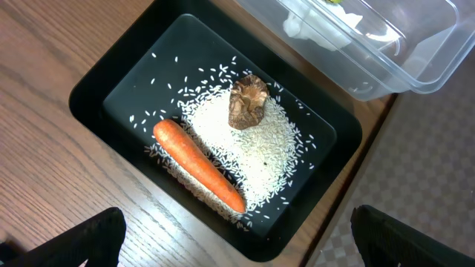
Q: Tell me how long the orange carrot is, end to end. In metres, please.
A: 0.129 m.
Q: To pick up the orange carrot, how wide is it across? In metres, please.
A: 0.024 m.
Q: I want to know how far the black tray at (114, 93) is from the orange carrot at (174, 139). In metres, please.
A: 0.100 m.
